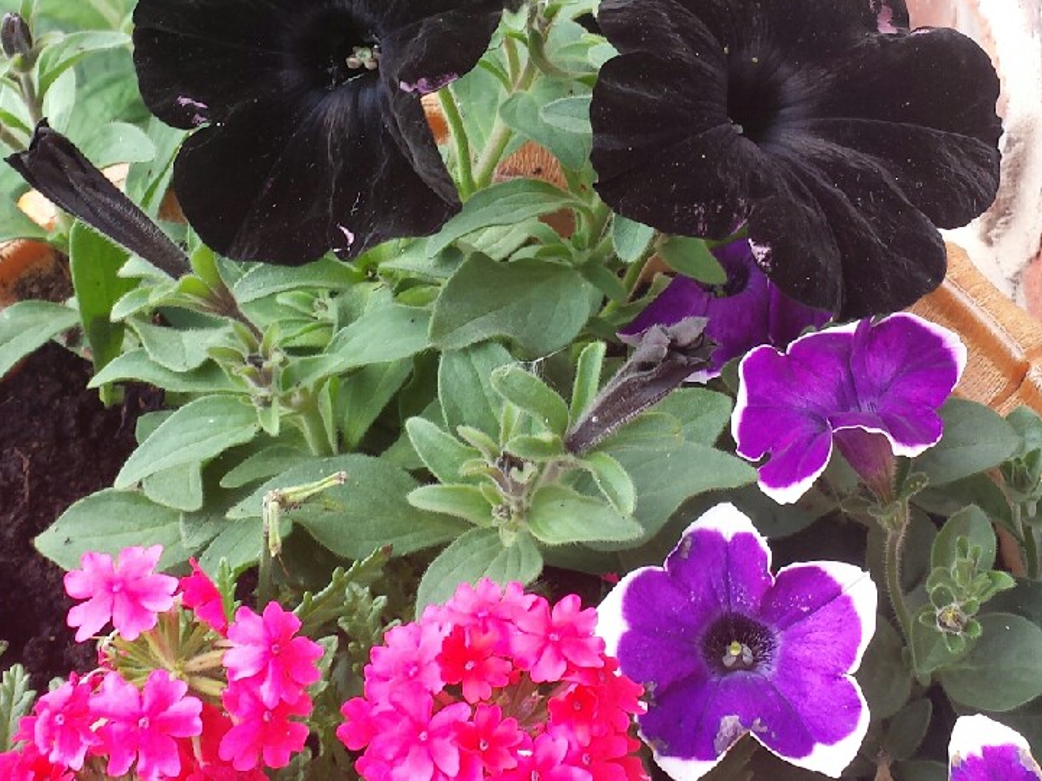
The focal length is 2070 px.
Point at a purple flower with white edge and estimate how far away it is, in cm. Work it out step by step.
Position in the image: (844, 399)
Endpoints: (737, 446), (963, 353)
Apparent size = sqrt((963 - 737)^2 + (446 - 353)^2) = 244 px
Actual size: about 4.8 cm
Depth = focal length * actual size / apparent size = 2070 * 4.8 / 244 = 40.7 cm
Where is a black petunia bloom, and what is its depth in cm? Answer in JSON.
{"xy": [792, 114], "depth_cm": 40.4}
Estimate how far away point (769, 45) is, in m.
0.402
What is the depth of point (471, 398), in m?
0.425
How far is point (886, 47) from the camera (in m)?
0.399
